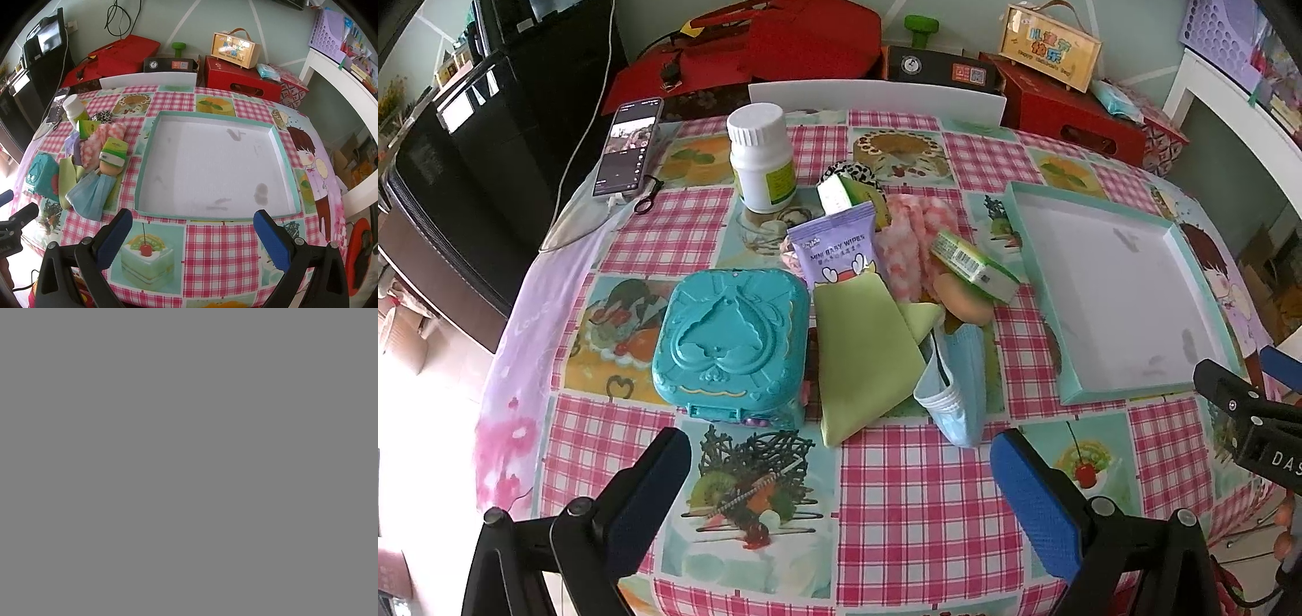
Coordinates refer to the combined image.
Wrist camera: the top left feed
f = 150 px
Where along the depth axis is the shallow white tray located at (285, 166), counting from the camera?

10.8 inches

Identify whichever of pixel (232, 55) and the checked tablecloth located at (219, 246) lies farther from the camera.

Pixel (232, 55)

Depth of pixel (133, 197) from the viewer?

9.3 inches

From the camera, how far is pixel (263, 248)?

7.8 inches

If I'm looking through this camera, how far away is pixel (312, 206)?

9.2 inches

